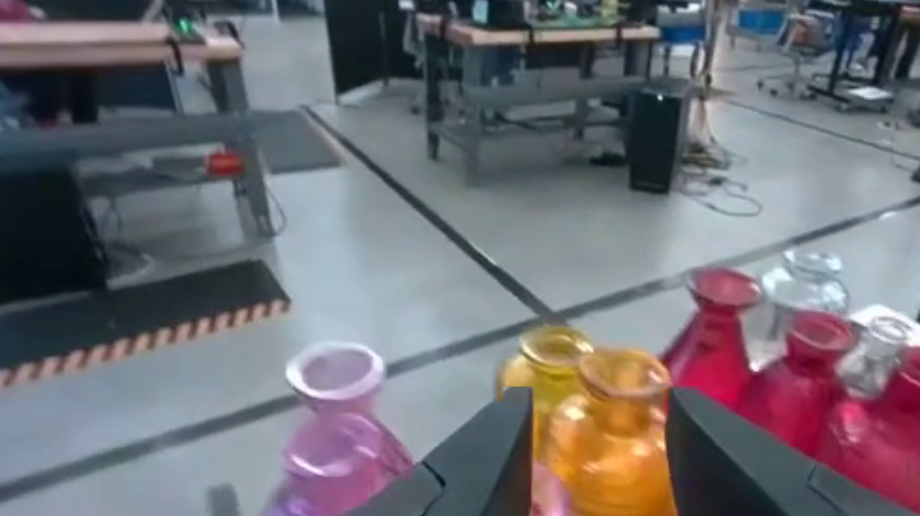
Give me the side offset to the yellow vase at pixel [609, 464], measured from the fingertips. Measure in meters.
0.012 meters right
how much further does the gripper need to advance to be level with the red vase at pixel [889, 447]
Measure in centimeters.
12.5 centimeters
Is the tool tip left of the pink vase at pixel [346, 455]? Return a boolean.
false
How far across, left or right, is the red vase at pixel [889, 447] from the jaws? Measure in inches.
5.2 inches right
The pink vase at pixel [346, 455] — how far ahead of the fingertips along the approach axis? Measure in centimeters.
6.6 centimeters
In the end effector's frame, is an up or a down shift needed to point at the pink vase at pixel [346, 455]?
down
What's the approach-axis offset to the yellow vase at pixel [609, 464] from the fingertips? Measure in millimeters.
105 millimeters
